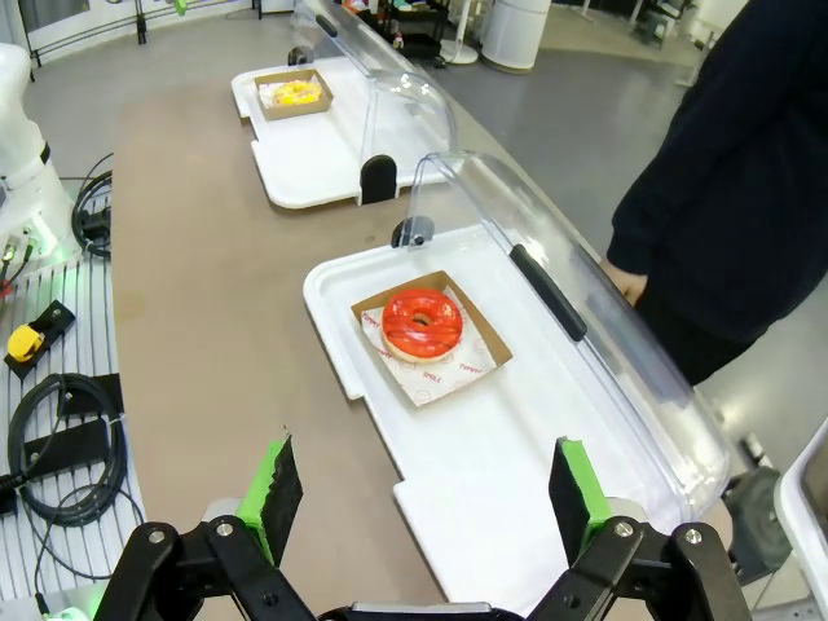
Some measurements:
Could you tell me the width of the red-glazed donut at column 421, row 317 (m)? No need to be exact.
about 0.09 meters

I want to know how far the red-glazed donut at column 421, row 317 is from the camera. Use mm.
about 532 millimeters

